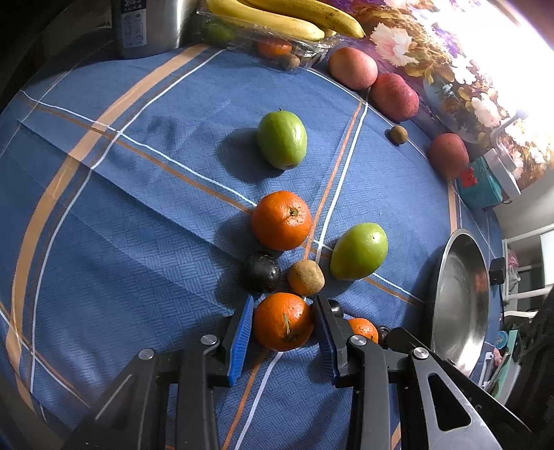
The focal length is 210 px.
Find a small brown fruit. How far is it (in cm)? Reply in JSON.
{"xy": [305, 278], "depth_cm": 13.6}
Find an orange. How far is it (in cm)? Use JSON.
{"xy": [283, 321], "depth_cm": 11.0}
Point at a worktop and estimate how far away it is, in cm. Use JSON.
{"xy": [139, 208], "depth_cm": 12.4}
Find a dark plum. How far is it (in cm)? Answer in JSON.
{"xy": [260, 272], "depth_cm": 12.8}
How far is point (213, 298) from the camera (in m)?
0.131
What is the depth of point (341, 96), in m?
0.218
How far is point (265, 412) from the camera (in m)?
0.123
